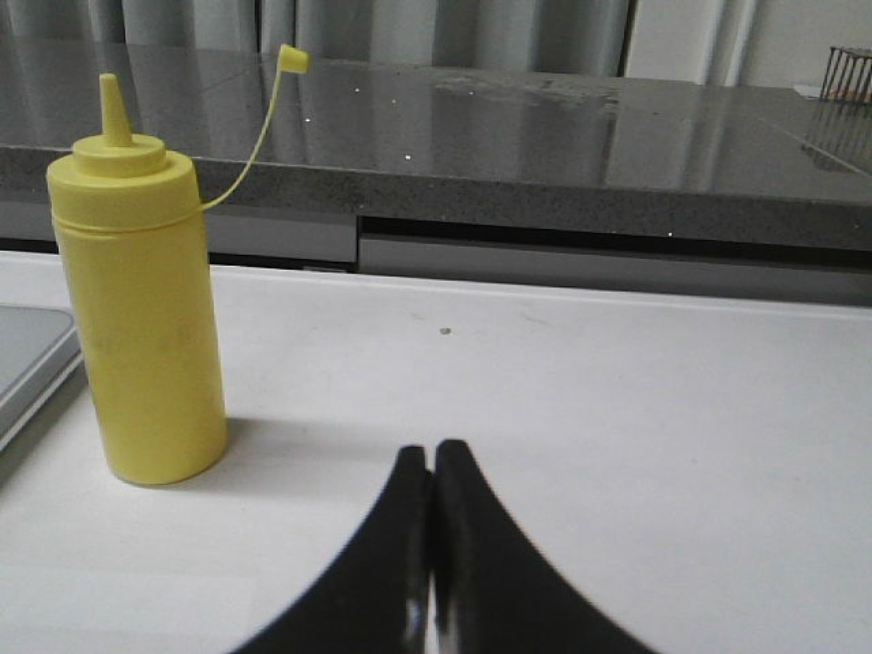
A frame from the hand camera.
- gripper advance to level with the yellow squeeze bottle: 0.181m
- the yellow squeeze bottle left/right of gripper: left
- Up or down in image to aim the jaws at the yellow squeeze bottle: up
